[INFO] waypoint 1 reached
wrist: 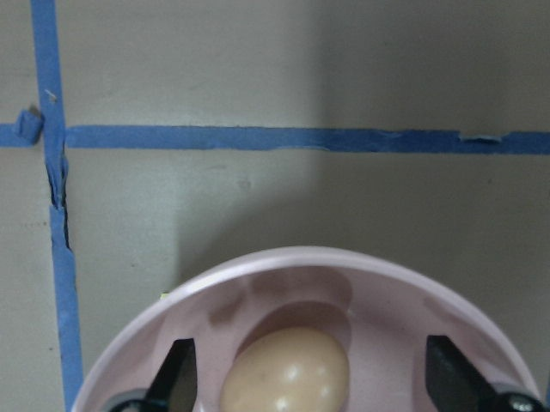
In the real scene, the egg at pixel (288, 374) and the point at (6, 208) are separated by 14.2 cm, point to point.
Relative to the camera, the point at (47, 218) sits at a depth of 17.7 cm.
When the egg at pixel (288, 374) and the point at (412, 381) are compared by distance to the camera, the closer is the egg at pixel (288, 374).
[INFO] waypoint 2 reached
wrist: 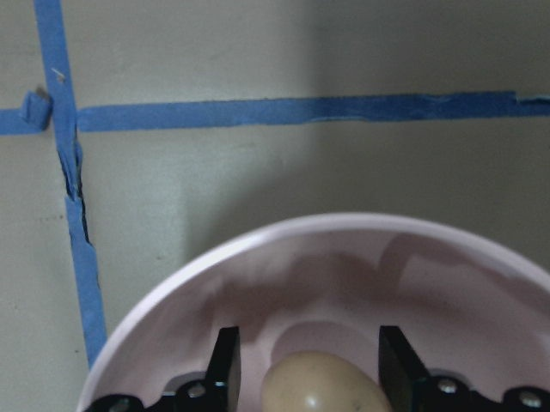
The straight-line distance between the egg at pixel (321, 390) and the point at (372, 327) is 3.8 cm.
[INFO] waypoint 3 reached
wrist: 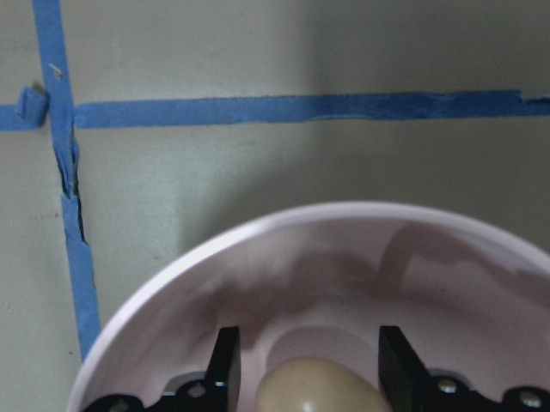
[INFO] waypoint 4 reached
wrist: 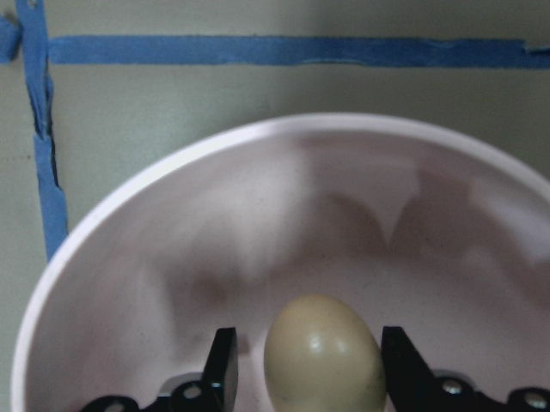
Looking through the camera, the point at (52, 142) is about 15.0 cm away.
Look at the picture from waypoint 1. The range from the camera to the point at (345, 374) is 15.6 cm.
